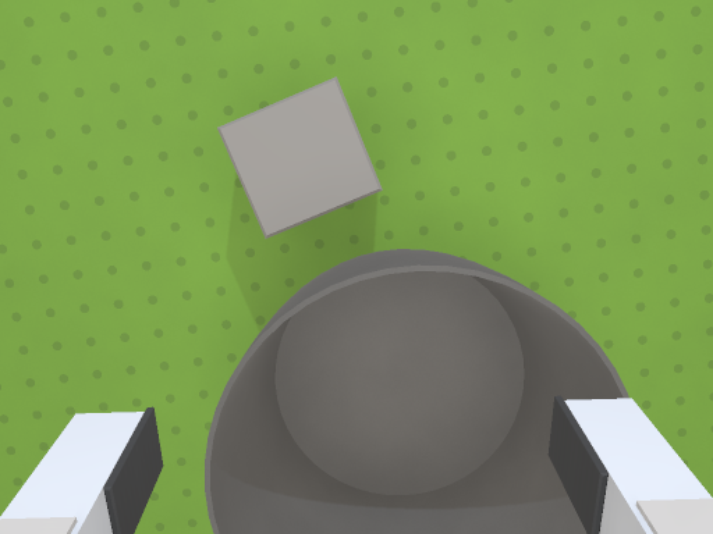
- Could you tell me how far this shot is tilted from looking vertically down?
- roughly 8 degrees
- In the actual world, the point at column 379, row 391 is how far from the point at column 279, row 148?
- roughly 11.7 centimeters
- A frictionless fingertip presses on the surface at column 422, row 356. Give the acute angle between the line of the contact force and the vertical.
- roughly 0 degrees
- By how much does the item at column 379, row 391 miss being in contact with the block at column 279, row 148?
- roughly 1.9 centimeters
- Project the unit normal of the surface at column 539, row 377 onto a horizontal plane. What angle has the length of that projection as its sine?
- roughly 82 degrees
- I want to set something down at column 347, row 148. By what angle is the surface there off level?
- roughly 0 degrees
